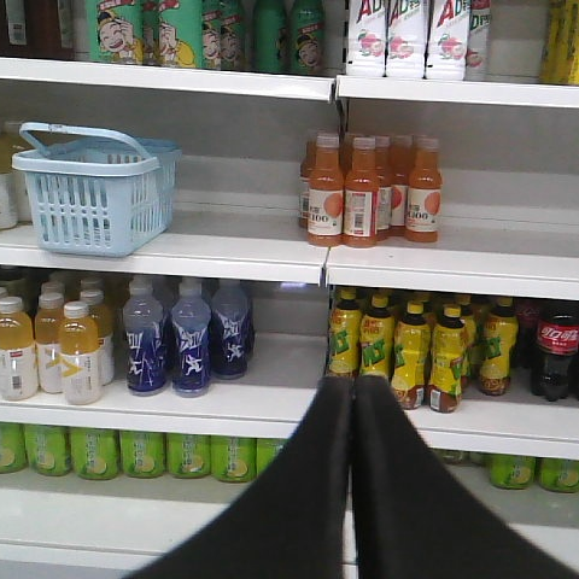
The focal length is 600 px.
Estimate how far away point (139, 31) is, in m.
0.921
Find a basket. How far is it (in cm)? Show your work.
Pixel: (91, 193)
Endpoints: (25, 185), (171, 199)
Apparent size = √((171 − 25)² + (199 − 185)²) = 147 px
Physical size ≈ 24.3 cm
Depth = focal length × physical size ÷ apparent size = 600 × 24.3 ÷ 147 = 99.2 cm
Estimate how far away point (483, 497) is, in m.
1.266
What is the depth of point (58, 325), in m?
1.081
